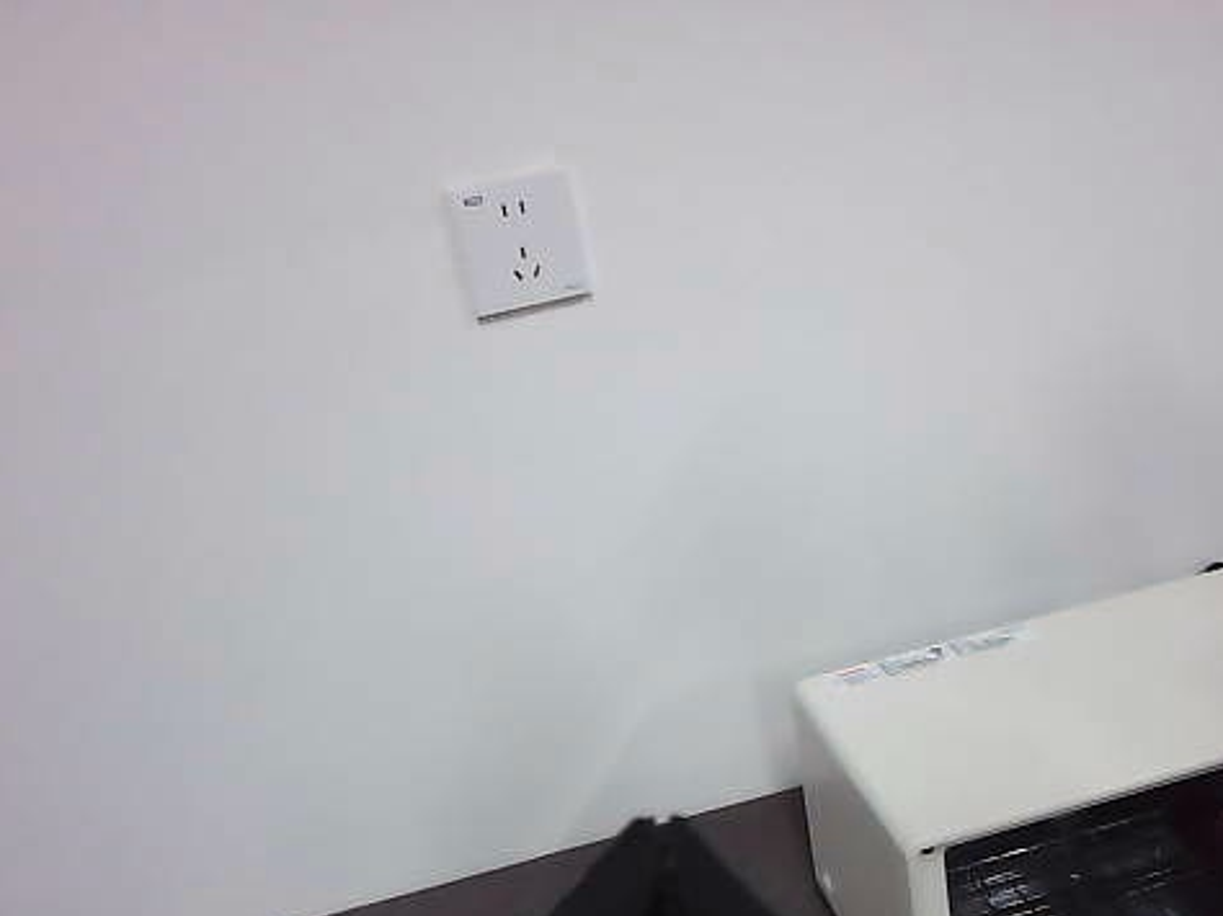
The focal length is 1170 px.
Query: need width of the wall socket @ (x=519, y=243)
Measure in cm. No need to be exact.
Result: About 9 centimeters across.
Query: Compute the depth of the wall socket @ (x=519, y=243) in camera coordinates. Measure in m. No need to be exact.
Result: 0.83 meters, roughly.
